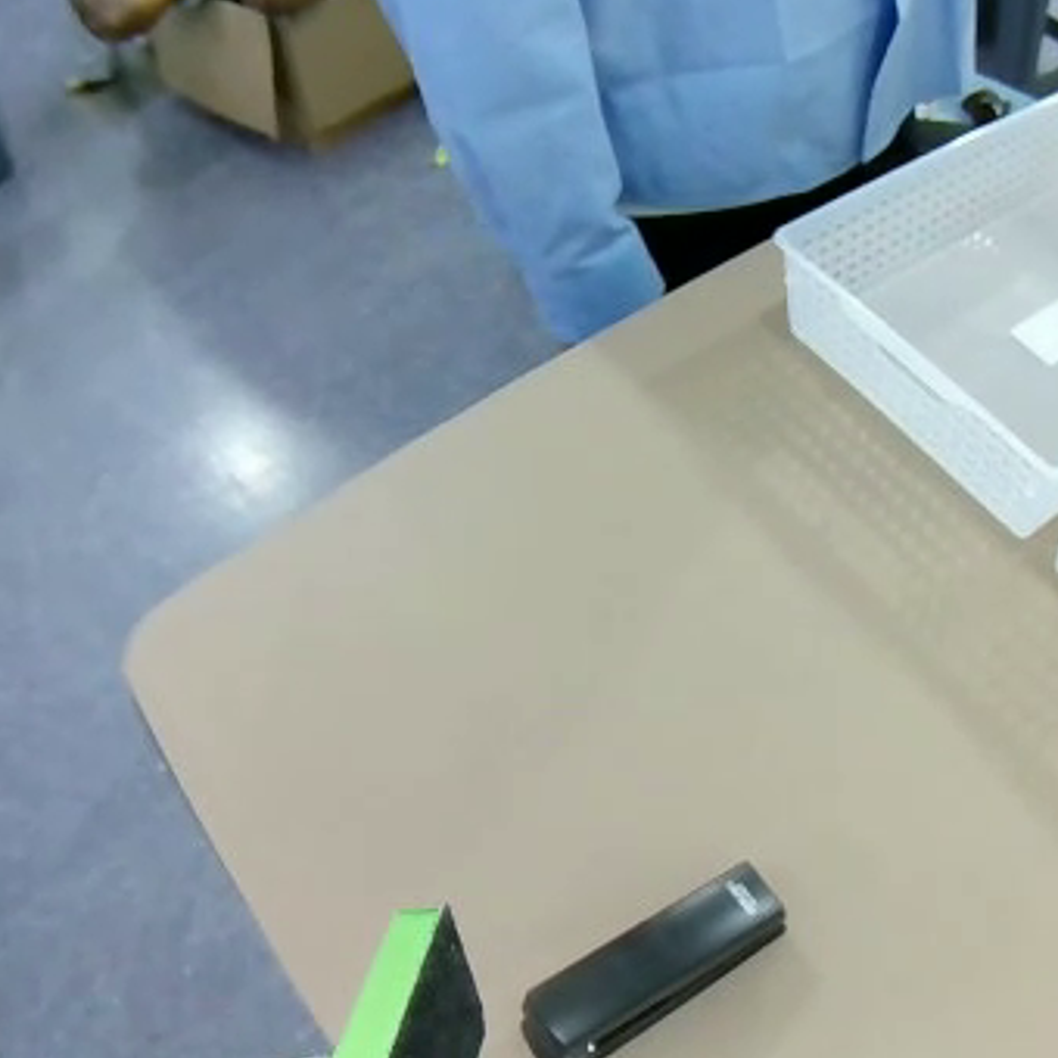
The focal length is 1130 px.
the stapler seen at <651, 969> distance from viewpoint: 43.3 cm
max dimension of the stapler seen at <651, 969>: 11.7 cm
